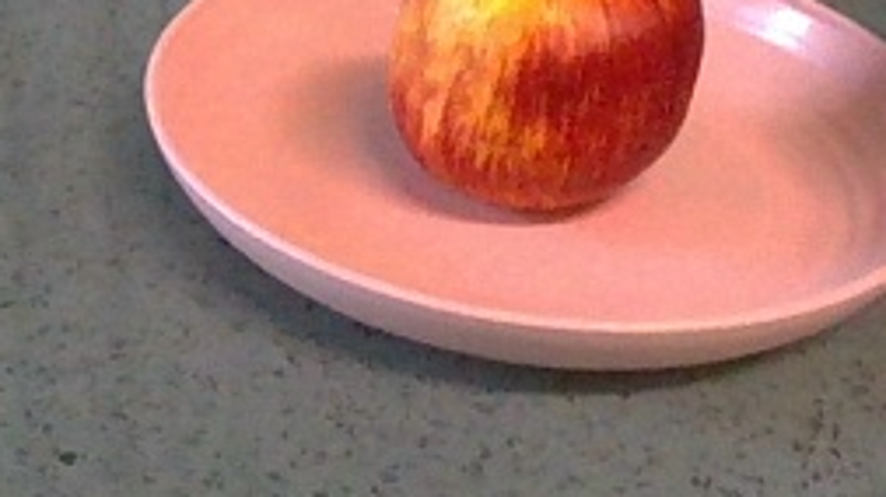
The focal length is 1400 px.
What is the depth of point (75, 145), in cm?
36.6
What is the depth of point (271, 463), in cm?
26.2
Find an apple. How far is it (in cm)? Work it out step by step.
Position in the image: (544, 54)
Endpoints: (396, 21), (692, 95)
Size in pixels = sqrt((692 - 396)^2 + (95 - 21)^2) = 305 px
Physical size ≈ 6.8 cm
Depth = focal length * physical size / size in pixels = 1400 * 6.8 / 305 = 31.2 cm
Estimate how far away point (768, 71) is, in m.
0.378
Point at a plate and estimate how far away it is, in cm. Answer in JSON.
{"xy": [765, 257], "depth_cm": 31.9}
